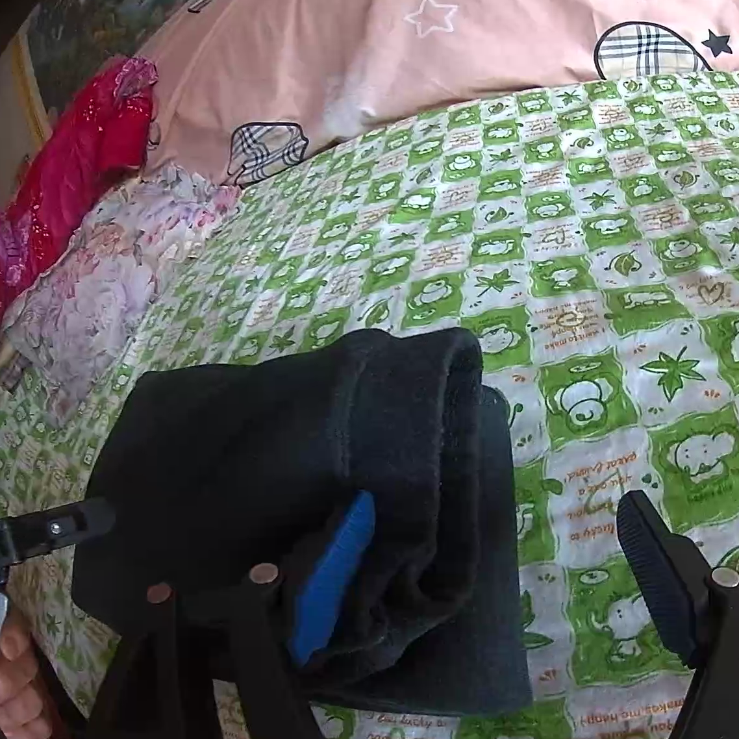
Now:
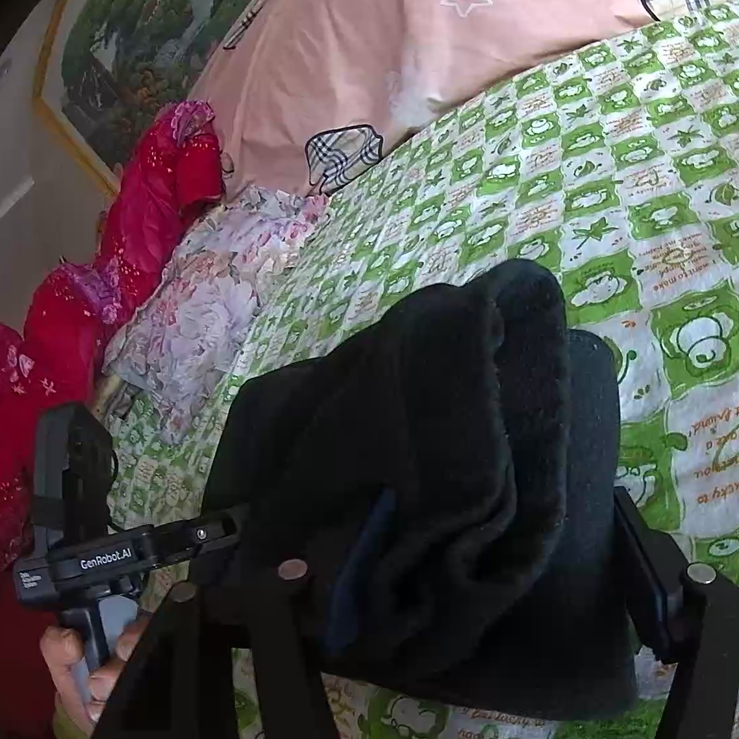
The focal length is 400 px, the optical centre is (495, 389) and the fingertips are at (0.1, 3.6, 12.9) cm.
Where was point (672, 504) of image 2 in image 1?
[547, 539]
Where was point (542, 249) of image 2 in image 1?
[445, 290]
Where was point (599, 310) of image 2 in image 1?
[491, 360]
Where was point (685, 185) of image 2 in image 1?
[588, 249]
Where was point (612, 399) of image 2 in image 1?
[506, 448]
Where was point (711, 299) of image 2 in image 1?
[595, 365]
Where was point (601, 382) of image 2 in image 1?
[499, 433]
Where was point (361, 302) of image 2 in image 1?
[260, 311]
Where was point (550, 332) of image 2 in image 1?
[469, 392]
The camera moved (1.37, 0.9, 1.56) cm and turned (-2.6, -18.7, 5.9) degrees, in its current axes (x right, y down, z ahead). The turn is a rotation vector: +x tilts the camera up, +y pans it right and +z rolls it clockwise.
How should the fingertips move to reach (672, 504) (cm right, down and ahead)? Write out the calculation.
Match in image 1: (547, 539)
Lens distortion: too large to triangulate
Depth ≈ 11.3 cm
Right of the camera ≈ 5.5 cm
Down from the camera ≈ 3.6 cm
Offset = (right, down, depth) − fingertips = (5.5, 3.6, 11.3) − (0.1, 3.6, 12.9) = (5.4, 0.0, -1.6) cm
Between the fingers? no
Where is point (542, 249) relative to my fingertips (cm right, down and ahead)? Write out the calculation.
Match in image 1: (445, 290)
Lens distortion: too large to triangulate
Depth ≈ 22.6 cm
Right of the camera ≈ 2.8 cm
Down from the camera ≈ -8.4 cm
Offset = (right, down, depth) − fingertips = (2.8, -8.4, 22.6) − (0.1, 3.6, 12.9) = (2.7, -12.0, 9.7) cm
Between the fingers? no
